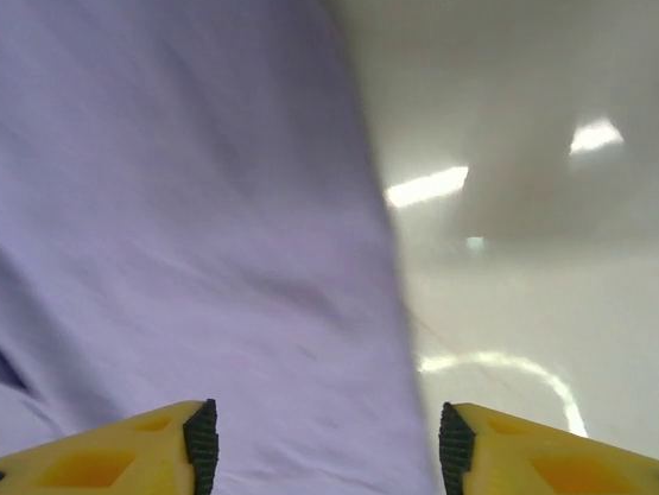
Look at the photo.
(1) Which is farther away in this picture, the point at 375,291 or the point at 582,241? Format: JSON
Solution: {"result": "point at 375,291"}
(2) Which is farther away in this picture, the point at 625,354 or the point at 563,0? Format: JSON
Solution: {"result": "point at 625,354"}
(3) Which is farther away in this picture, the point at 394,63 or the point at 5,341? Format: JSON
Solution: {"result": "point at 5,341"}
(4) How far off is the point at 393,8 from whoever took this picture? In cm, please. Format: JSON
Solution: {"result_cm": 8.6}
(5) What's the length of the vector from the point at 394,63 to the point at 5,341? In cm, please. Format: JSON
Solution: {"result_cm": 18.8}
